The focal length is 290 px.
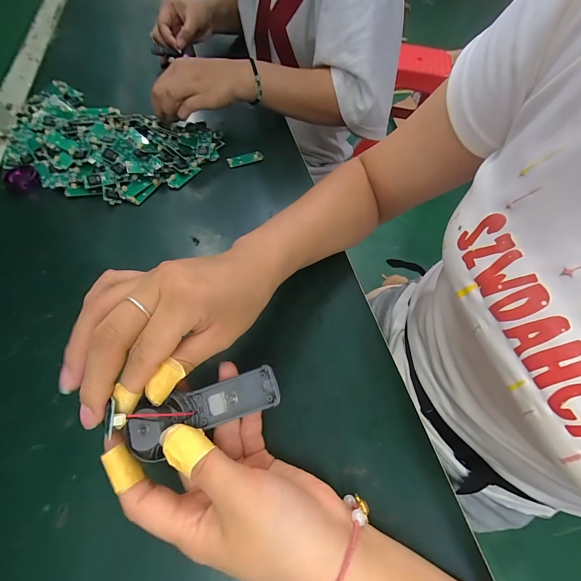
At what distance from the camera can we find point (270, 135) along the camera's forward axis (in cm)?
43.9

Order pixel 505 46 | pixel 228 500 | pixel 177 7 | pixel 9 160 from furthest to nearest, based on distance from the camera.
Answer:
pixel 177 7 > pixel 9 160 > pixel 505 46 > pixel 228 500

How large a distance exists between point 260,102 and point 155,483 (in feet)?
1.527

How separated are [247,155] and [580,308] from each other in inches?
15.36

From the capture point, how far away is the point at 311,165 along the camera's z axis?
645 millimetres

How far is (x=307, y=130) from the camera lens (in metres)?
0.574

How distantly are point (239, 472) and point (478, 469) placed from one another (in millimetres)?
290

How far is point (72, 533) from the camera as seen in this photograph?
196mm

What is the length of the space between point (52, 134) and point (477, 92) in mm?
470

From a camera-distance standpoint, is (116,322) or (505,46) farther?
(505,46)

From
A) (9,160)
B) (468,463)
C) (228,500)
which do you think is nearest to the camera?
(228,500)

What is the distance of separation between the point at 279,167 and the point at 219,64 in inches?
5.99

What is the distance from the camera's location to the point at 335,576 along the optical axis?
137mm

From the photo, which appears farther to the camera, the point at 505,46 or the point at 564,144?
the point at 505,46

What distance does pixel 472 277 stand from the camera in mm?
196

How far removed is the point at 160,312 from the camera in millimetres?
155

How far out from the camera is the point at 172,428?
15.8cm

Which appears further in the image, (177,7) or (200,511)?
(177,7)

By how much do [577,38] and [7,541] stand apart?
450 mm

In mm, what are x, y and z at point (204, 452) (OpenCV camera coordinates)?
(-46, 87, 155)

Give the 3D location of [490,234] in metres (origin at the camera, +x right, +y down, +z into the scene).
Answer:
(0.126, -0.036, 0.184)

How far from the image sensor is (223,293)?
17.2 centimetres

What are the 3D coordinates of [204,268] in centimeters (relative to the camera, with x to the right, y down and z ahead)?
(-5.4, -1.4, 17.9)
